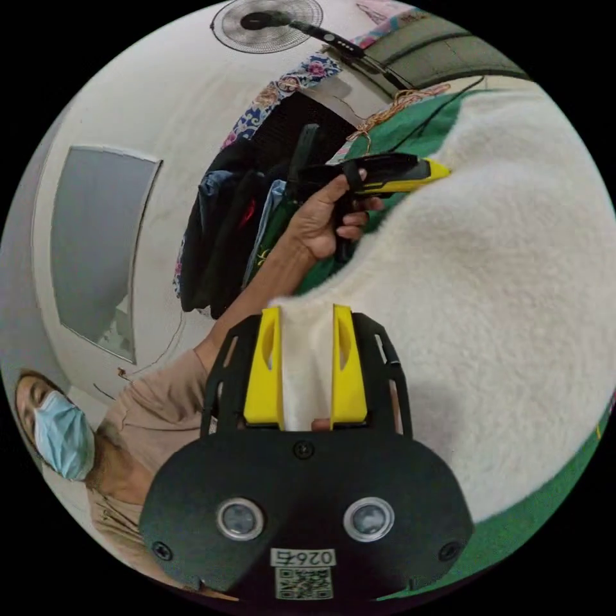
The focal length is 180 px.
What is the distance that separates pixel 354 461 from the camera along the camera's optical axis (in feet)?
0.133

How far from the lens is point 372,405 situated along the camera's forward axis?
0.206ft

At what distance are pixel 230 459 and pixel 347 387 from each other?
0.051 meters

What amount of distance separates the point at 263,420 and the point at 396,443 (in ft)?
0.155

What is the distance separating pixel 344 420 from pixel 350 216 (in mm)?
217

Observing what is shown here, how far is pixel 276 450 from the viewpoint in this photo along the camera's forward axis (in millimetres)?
44

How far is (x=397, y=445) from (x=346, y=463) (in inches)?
0.68

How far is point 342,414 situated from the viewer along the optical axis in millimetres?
61

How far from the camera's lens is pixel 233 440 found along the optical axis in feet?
0.149

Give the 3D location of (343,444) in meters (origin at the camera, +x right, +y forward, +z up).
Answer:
(0.010, 0.045, -0.040)

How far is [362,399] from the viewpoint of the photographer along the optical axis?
0.065 meters

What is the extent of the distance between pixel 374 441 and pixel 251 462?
3.8 centimetres

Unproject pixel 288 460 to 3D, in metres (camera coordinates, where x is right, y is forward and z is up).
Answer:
(-0.006, 0.041, -0.043)

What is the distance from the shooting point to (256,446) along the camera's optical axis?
0.044 m

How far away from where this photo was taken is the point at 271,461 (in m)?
0.041

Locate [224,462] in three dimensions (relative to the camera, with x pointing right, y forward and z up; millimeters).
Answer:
(-25, 39, -45)

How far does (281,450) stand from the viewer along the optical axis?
4.4 cm

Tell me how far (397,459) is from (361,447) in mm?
12
